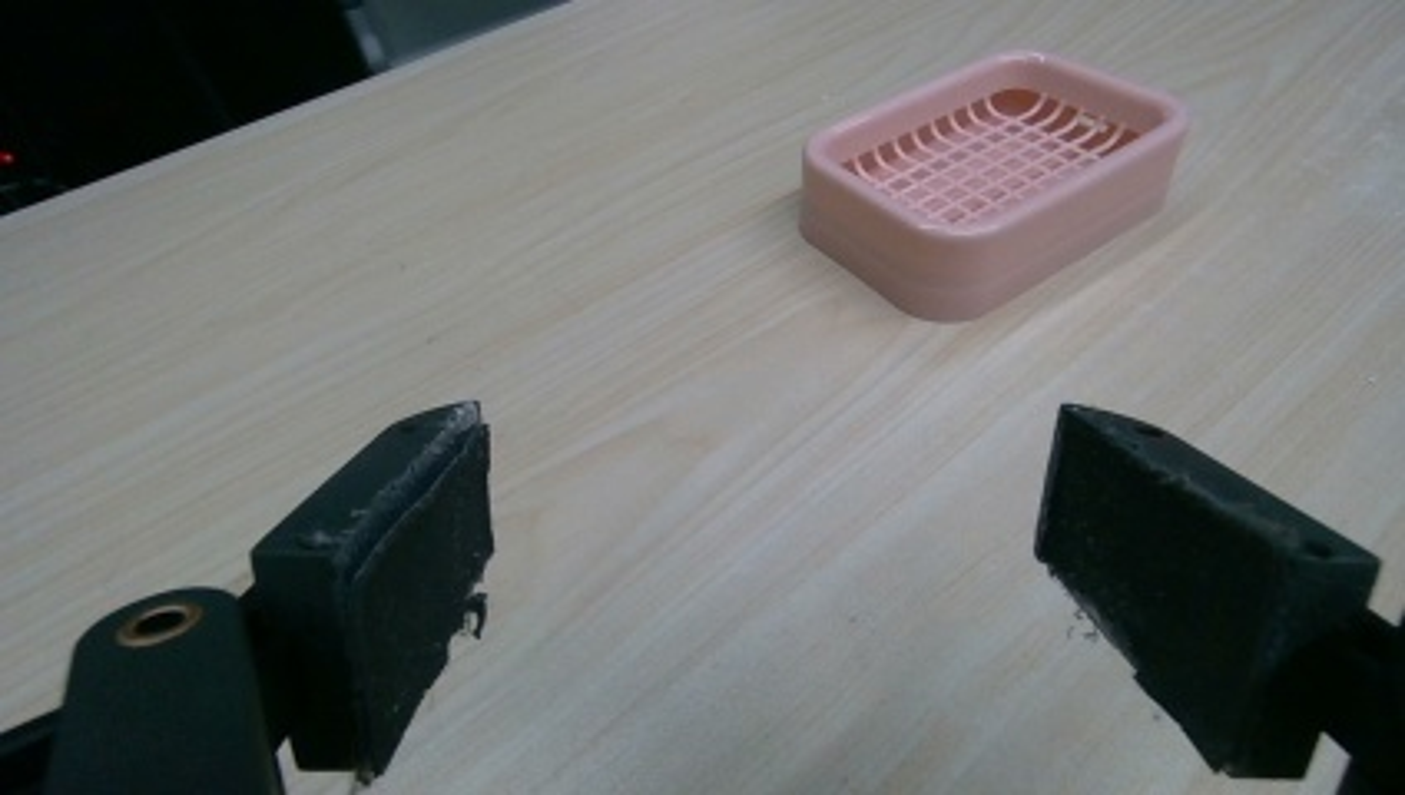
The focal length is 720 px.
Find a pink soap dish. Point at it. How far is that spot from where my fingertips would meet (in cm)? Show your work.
Where the fingertips would meet: pixel (764, 445), depth ≈ 11.4 cm
Pink soap dish: pixel (982, 177), depth ≈ 26.9 cm
Forward = object depth − fingertip depth = 26.9 − 11.4 = 15.5 cm
Right of the fingertips ≈ 9.5 cm
Down from the fingertips ≈ -9.1 cm
Total distance = √(forward² + right² + down²) = √(15.5² + 9.5² + (-9.1)²) = 20.3 cm
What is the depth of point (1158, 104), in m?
0.25
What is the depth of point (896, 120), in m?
0.28
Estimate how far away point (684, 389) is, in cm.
23.3
